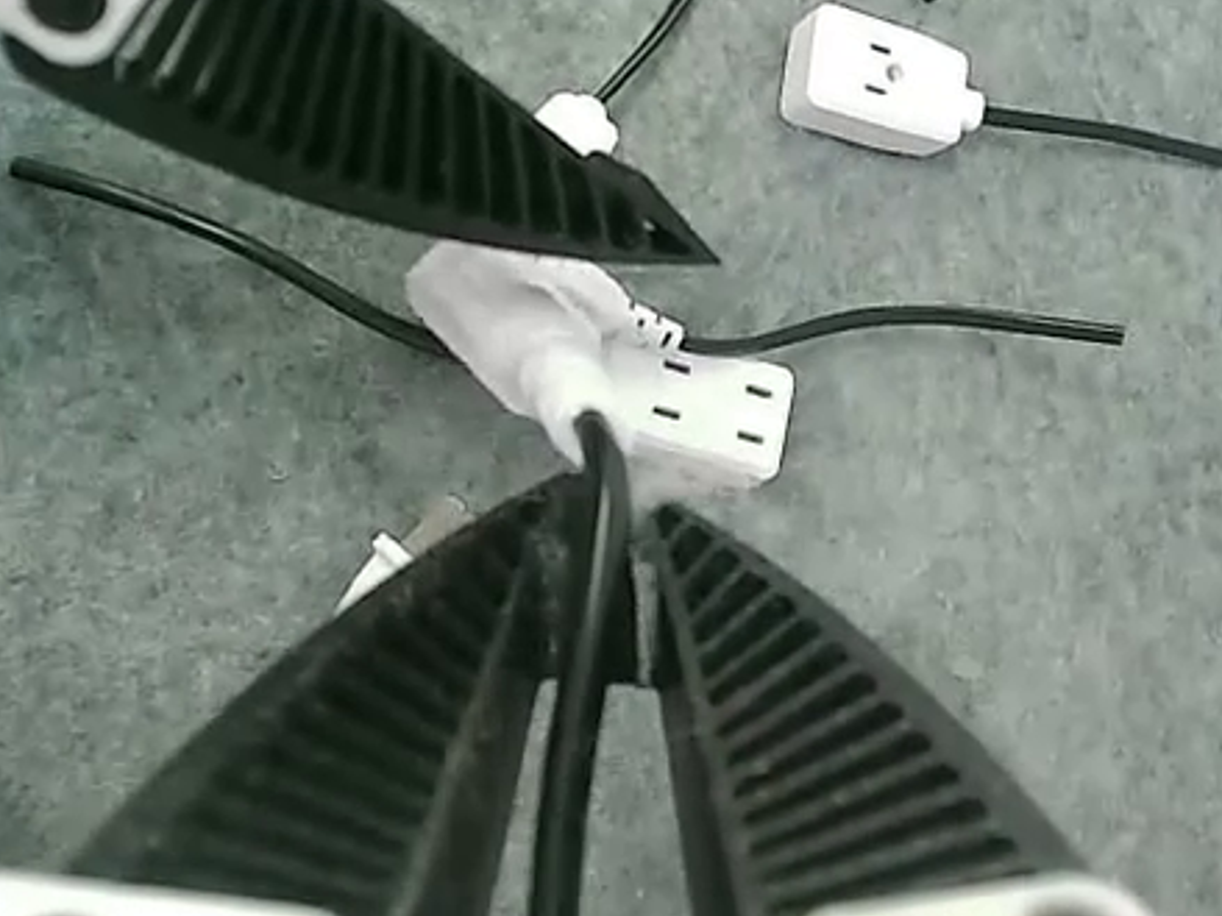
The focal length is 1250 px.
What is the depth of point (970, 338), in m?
0.360
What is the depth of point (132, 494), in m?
0.272
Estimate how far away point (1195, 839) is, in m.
0.356
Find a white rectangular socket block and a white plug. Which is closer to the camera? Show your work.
White rectangular socket block: pixel (708, 416), depth ≈ 30.4 cm
White plug: pixel (869, 82), depth ≈ 34.0 cm
Depths: 30.4 < 34.0
Closer to the camera: white rectangular socket block
